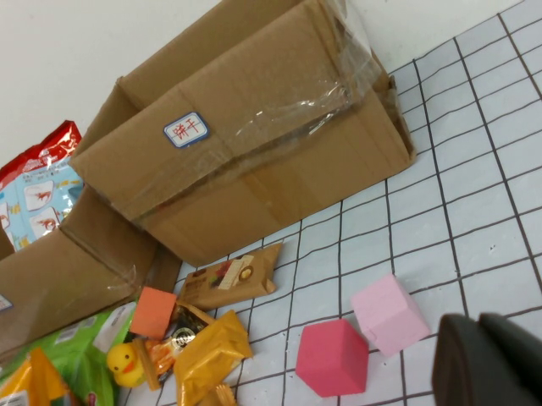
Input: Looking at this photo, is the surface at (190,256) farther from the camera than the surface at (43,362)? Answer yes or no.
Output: yes
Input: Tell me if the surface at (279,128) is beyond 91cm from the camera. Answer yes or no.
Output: no
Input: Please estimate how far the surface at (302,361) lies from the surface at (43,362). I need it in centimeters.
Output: 25.1cm
